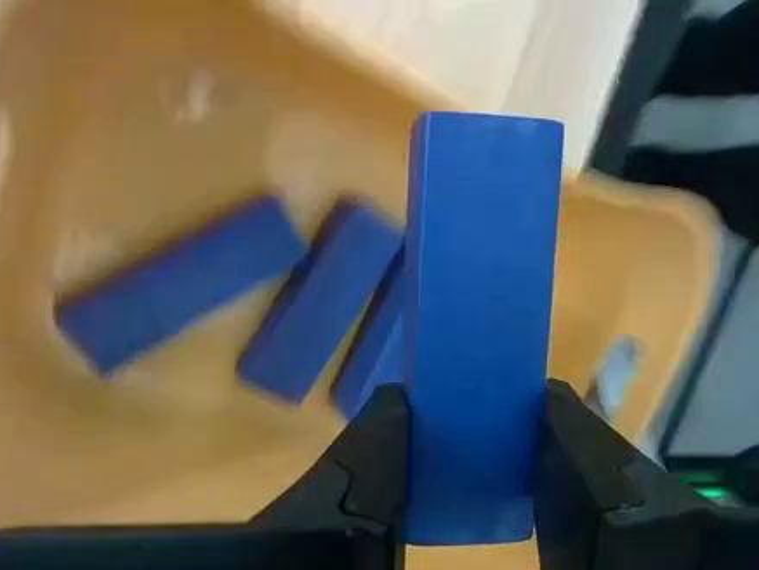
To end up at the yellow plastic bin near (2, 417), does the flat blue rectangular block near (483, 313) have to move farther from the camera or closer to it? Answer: farther
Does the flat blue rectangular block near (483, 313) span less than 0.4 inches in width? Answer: no
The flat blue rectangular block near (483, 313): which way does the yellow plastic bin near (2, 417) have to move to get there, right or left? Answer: right
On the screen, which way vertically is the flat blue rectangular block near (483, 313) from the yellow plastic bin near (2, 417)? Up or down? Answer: up
